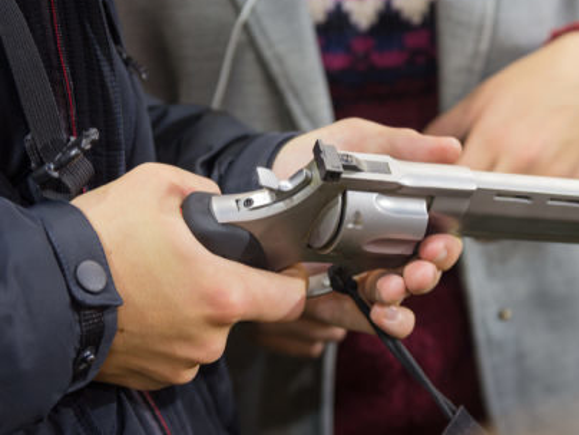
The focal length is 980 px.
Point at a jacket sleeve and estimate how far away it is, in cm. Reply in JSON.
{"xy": [212, 144], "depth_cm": 59.2}
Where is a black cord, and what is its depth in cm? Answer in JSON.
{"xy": [389, 340], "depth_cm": 56.2}
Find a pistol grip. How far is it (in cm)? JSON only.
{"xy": [221, 233], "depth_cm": 48.3}
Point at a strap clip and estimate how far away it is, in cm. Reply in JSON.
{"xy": [65, 157], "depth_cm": 47.5}
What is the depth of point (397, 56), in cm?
66.6
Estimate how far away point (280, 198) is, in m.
0.487
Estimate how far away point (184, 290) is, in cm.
47.6
